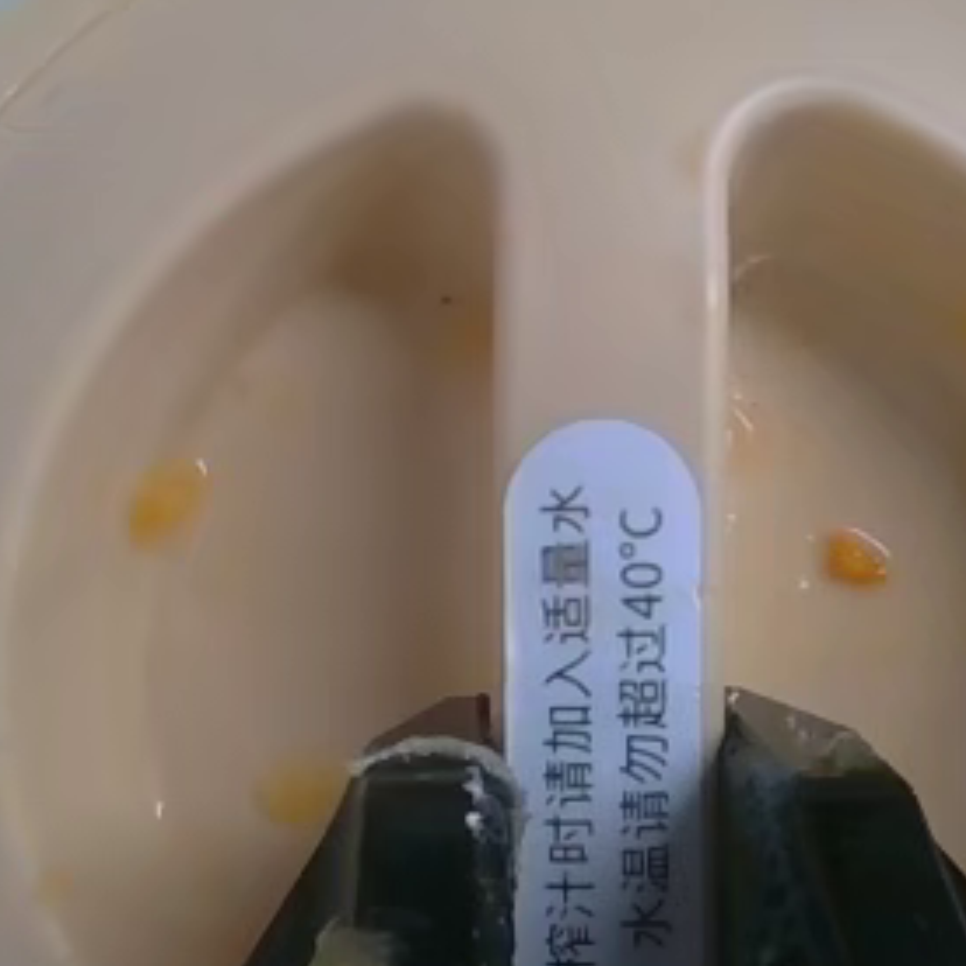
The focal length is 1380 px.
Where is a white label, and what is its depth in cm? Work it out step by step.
Pixel: (600, 505)
Edge pixels: (505, 731), (701, 731)
Apparent span = 701 − 505 = 196 px
Real span ≈ 1.3 cm
Depth = focal length × real span / apparent span = 1380 × 1.3 / 196 = 9.2 cm
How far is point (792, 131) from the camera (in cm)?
10.5
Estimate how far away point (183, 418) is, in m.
0.114
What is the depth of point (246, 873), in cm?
11.1
